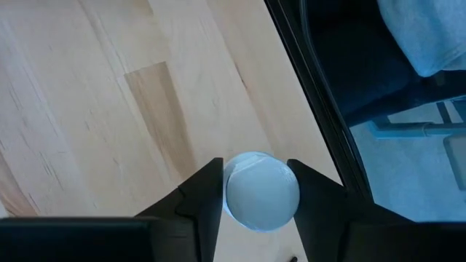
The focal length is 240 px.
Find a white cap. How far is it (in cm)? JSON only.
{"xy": [260, 191], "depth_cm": 8.6}
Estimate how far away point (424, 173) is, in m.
1.276
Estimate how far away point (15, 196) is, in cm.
14.2
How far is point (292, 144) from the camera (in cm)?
20.3
